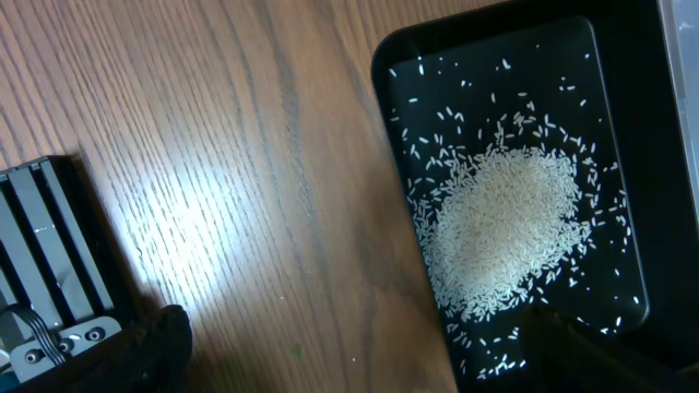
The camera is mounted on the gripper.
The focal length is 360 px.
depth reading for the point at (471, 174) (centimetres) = 25.5
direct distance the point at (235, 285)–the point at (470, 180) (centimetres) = 18.4
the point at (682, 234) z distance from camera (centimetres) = 24.1
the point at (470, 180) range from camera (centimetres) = 25.6
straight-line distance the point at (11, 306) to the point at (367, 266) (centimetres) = 22.4
